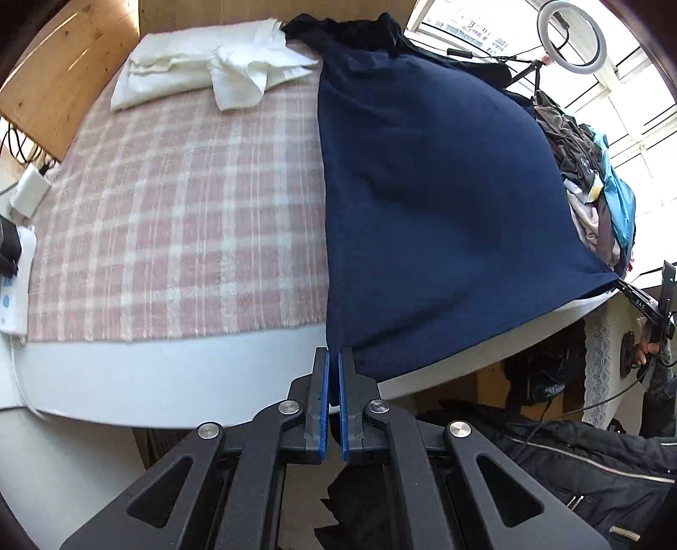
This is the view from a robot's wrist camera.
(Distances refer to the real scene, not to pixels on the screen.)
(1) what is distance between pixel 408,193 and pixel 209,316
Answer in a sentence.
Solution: The distance from pixel 408,193 to pixel 209,316 is 16.5 centimeters.
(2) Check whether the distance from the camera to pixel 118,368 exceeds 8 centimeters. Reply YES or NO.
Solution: YES.
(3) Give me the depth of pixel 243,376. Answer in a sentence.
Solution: From the lens, pixel 243,376 is about 17.6 centimeters away.
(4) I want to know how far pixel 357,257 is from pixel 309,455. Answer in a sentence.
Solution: The 3D distance between pixel 357,257 and pixel 309,455 comes to 11.3 centimeters.
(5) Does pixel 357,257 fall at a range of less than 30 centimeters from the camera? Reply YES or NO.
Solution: YES.
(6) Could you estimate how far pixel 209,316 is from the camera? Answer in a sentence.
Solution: Relative to the camera, pixel 209,316 sits at a depth of 17.9 centimeters.
